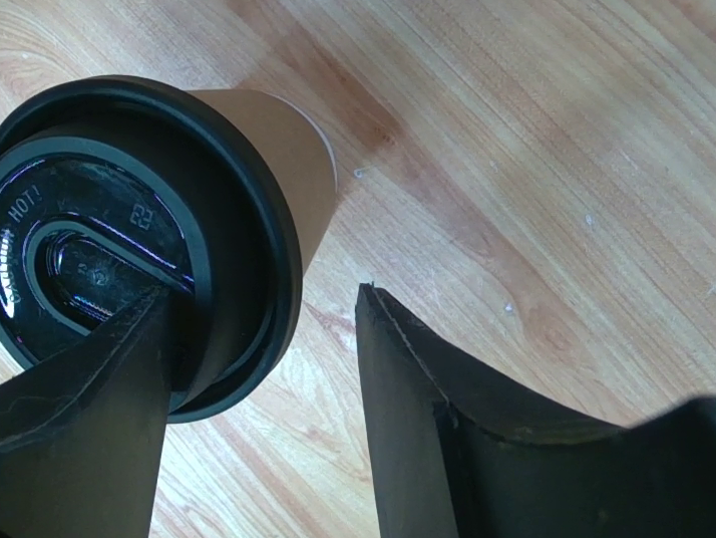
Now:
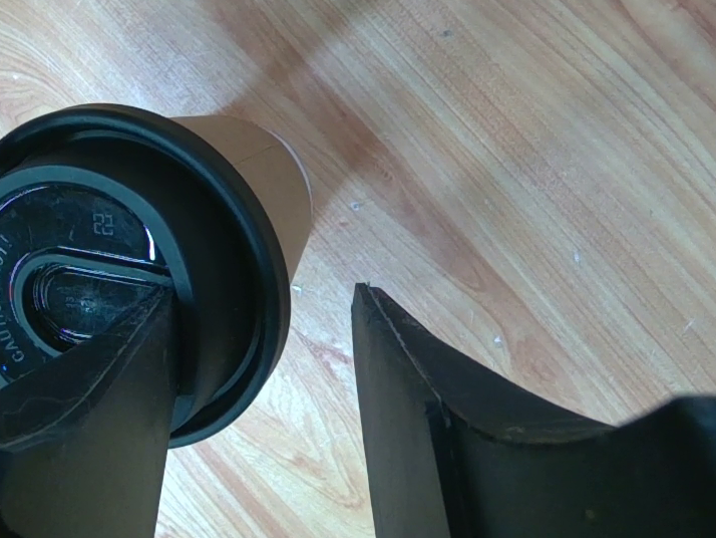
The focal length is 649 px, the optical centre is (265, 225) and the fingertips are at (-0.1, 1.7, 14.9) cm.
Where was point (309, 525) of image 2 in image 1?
[325, 498]
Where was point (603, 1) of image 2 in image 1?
out of view
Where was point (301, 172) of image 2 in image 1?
[323, 142]
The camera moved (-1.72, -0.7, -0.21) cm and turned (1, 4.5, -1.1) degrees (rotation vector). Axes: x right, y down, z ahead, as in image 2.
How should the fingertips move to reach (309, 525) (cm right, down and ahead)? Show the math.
In image 1: (325, 498)
Lens distortion: small
Without the rotation = (325, 498) rotated by (-1, -4.5, 1.1) degrees = (269, 511)
Parallax in x = 269 - 309 = -40 px
Pixels from centre = 269 - 265 = 4 px
Depth = (focal length * move right - pixels from centre * move ahead) / parallax = (649 * (-1.72) - 4 * (-0.21)) / (-40) = (-1116.28 - (-0.84)) / (-40) = -1115.44 / (-40) = 27.9 cm
Right of the camera = (x - centre x) * depth / focal length = (309 - 265) * 27.9 / 649 = 1.9 cm
Down from the camera = (y - centre y) * depth / focal length = (525 - 225) * 27.9 / 649 = 12.9 cm
Offset = (right, down, depth) - fingertips = (1.9, 12.9, 27.9) - (-0.1, 1.7, 14.9) = (2.0, 11.2, 13.0) cm
If I closed now, would that point be between the fingertips? no
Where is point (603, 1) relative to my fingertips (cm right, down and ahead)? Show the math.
In image 1: out of view, so can't triangulate
Estimated depth: about 19.0 cm
Right of the camera = (x - centre x) * depth / focal length = (603 - 265) * 19.0 / 649 = 9.9 cm
Down from the camera = (y - centre y) * depth / focal length = (1 - 225) * 19.0 / 649 = -6.6 cm
Offset = (right, down, depth) - fingertips = (9.9, -6.6, 19.0) - (-0.1, 1.7, 14.9) = (10.0, -8.3, 4.1) cm
If I closed now, would that point be between the fingertips? no
